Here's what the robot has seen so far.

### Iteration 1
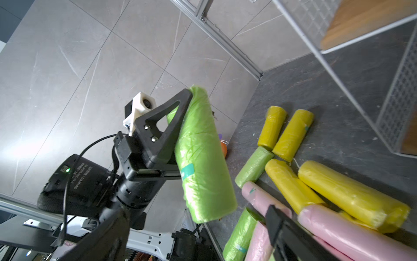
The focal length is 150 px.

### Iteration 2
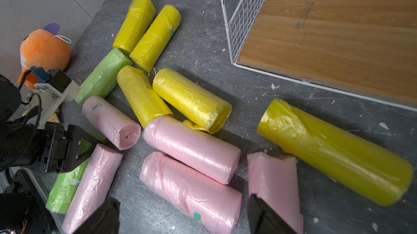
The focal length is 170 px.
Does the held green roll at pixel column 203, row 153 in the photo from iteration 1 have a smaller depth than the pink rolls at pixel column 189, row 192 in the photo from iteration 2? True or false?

true

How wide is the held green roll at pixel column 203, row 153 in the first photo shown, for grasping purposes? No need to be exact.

roughly 5 cm

